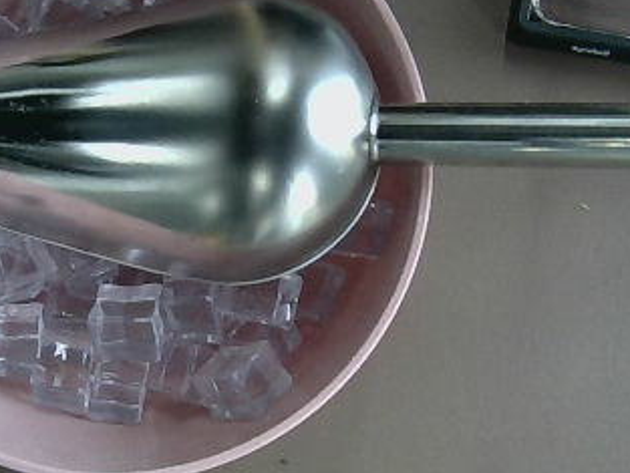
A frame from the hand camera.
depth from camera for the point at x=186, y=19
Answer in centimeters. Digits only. 29.3
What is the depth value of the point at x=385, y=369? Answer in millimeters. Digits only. 384
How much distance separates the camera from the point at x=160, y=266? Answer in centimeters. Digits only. 29.9
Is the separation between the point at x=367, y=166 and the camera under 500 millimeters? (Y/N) Y
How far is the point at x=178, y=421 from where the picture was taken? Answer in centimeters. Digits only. 32.5
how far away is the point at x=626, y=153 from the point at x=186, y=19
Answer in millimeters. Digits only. 136
